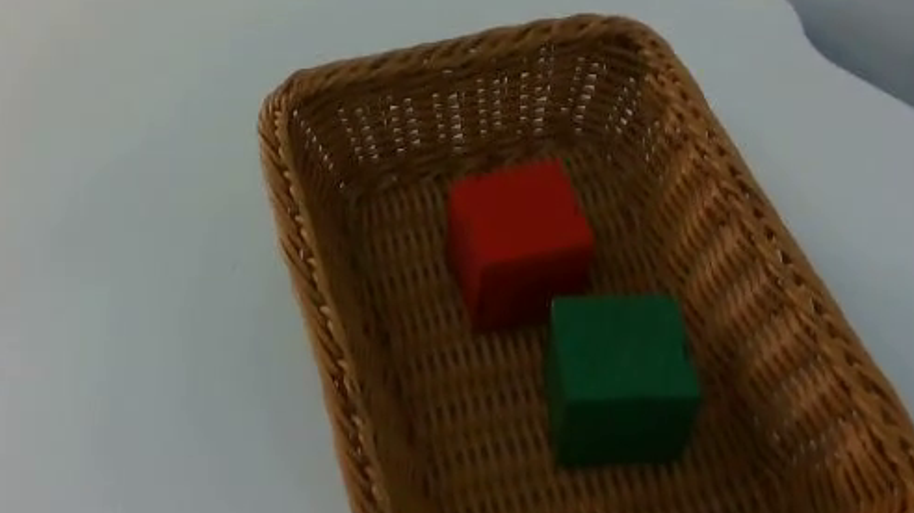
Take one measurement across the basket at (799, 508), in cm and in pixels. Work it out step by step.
Actual span ≈ 19.4 cm
Opposite edges: (328, 403), (815, 274)
Apparent span = √((815 − 328)² + (403 − 274)²) = 504 px
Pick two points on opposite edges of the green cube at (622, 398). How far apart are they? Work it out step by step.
Actual span ≈ 6.5 cm
Opposite edges: (616, 298), (627, 463)
Apparent span = √((627 − 616)² + (463 − 298)²) = 165 px
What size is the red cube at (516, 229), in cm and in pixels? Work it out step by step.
Actual span ≈ 6.6 cm
Opposite edges: (503, 171), (537, 321)
Apparent span = √((537 − 503)² + (321 − 171)²) = 154 px
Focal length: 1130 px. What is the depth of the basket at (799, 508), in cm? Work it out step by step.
Distance = focal length × actual span / apparent span = 1130 × 19.4 / 504 = 43.5 cm
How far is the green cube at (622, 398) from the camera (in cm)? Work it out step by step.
Distance = focal length × actual span / apparent span = 1130 × 6.5 / 165 = 44.5 cm
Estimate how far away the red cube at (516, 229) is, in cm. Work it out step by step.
Distance = focal length × actual span / apparent span = 1130 × 6.6 / 154 = 48.4 cm
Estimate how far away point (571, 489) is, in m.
0.448
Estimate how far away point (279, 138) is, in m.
0.493
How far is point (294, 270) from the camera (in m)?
0.452
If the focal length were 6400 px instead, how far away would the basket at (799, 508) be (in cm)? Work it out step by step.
Distance = focal length × actual span / apparent span = 6400 × 19.4 / 504 = 246.3 cm
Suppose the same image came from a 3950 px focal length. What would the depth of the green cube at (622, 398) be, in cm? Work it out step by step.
Distance = focal length × actual span / apparent span = 3950 × 6.5 / 165 = 155.6 cm
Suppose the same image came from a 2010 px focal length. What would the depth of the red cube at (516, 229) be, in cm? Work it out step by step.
Distance = focal length × actual span / apparent span = 2010 × 6.6 / 154 = 86.1 cm
